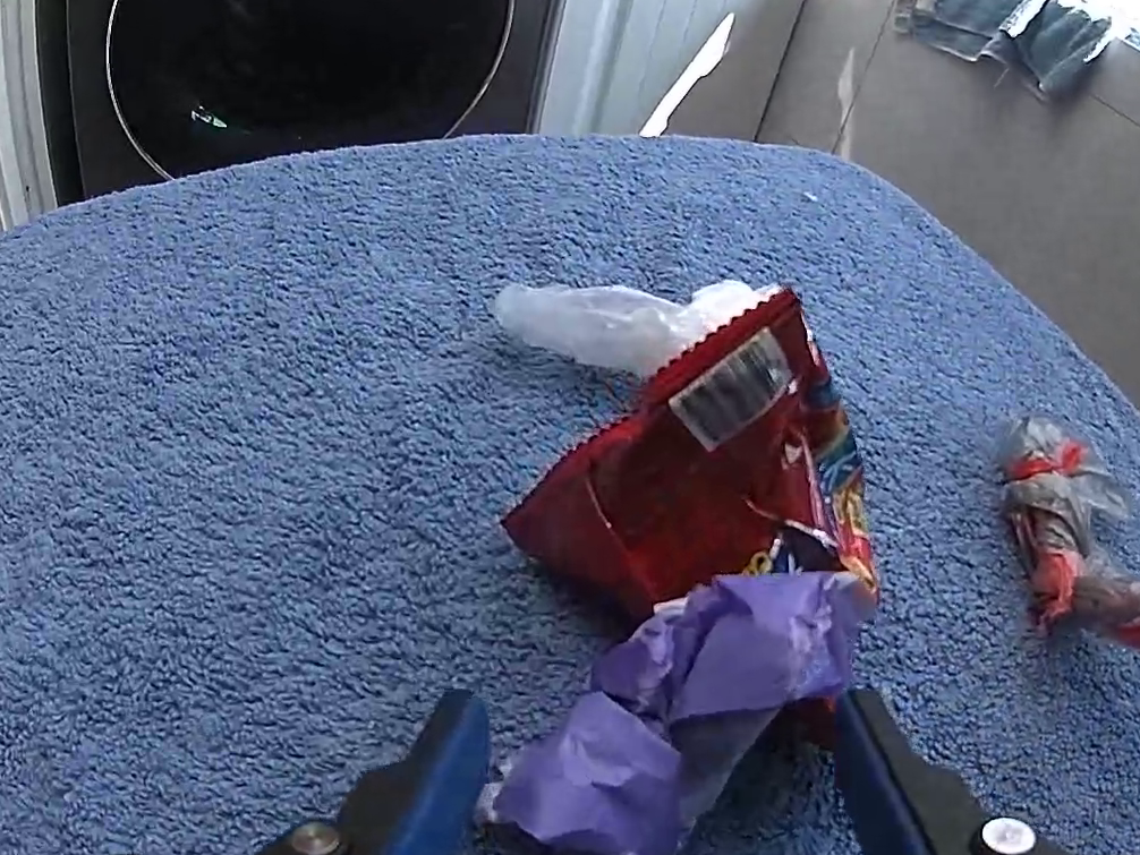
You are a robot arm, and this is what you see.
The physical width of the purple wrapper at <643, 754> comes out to 29 mm.
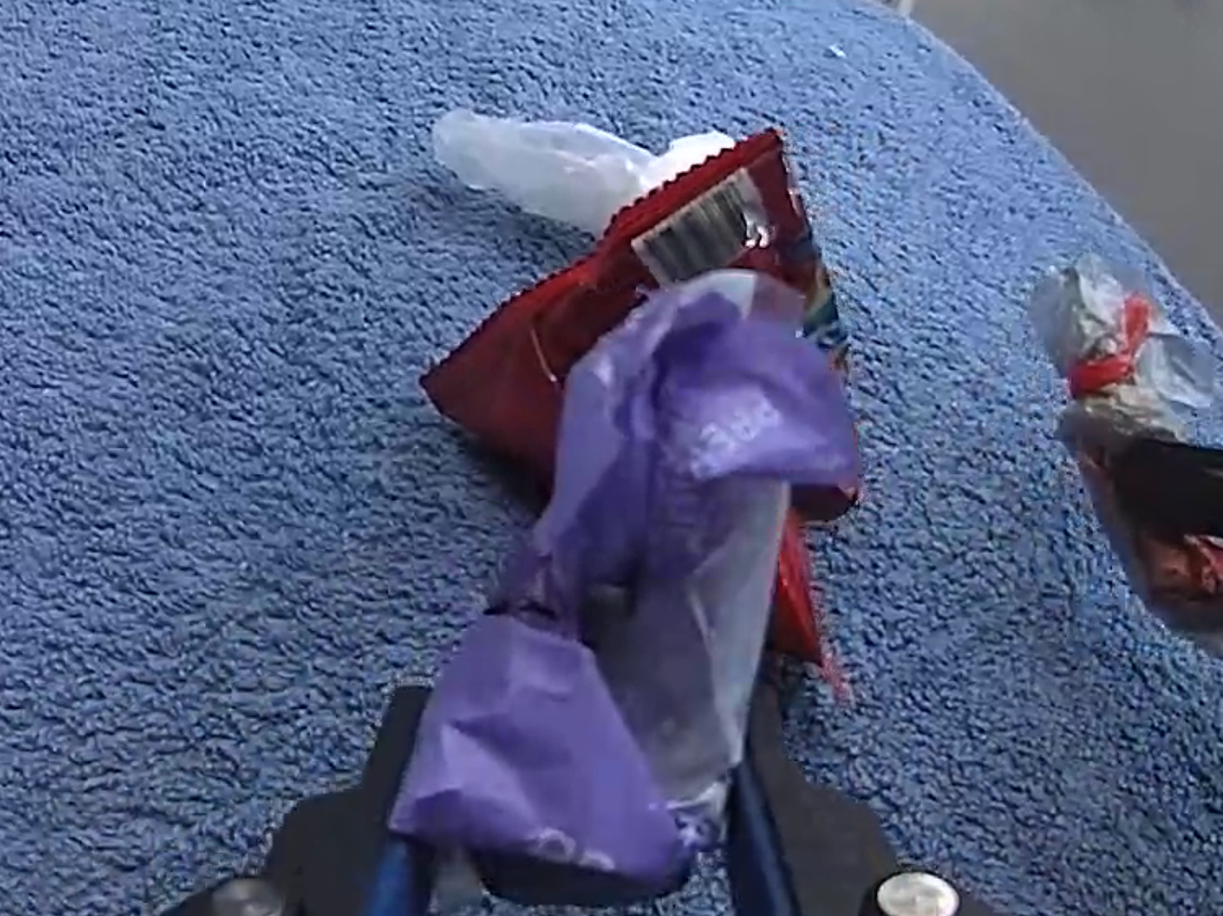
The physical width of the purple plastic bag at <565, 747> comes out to 26 mm.
